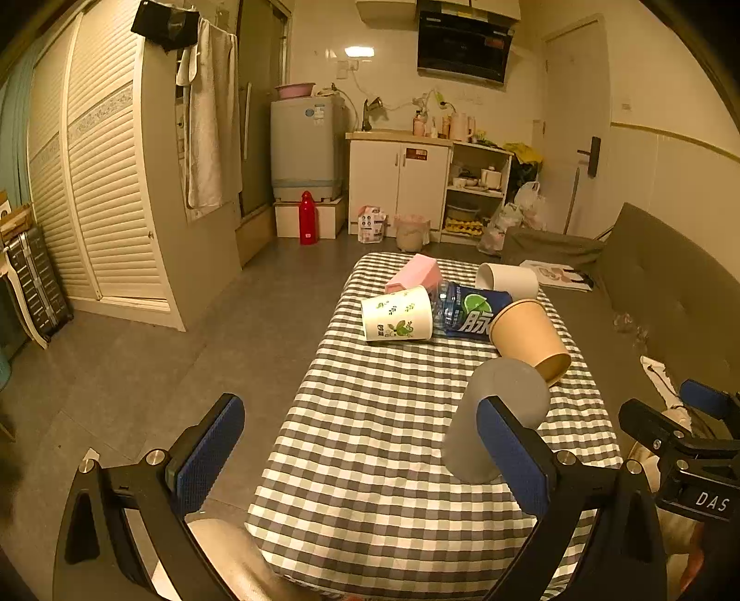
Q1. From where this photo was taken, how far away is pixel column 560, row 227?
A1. About 152.2 centimeters

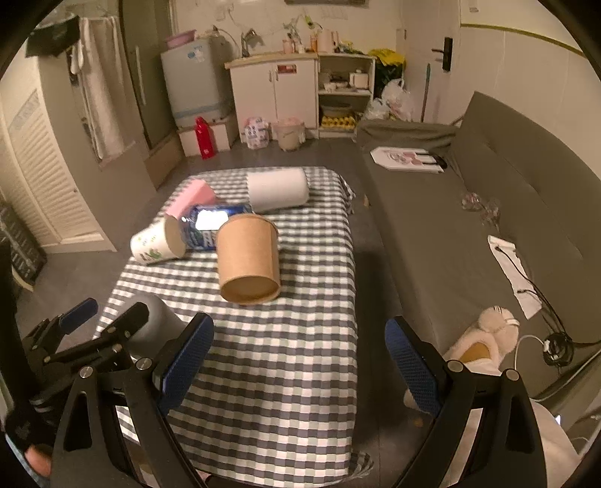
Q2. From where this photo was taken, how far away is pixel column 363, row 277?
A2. About 92.6 centimeters

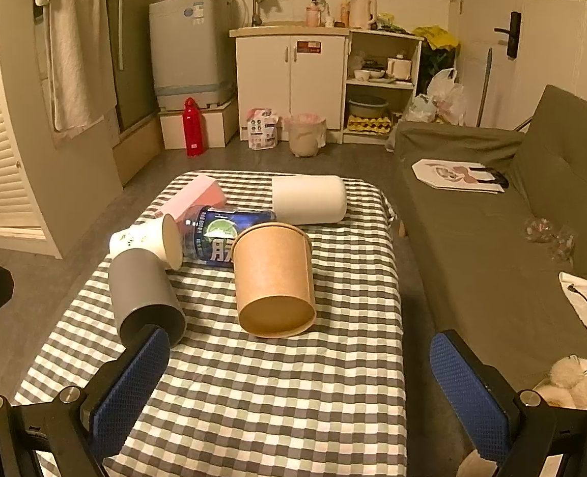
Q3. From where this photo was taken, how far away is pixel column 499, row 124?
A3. About 131.4 centimeters

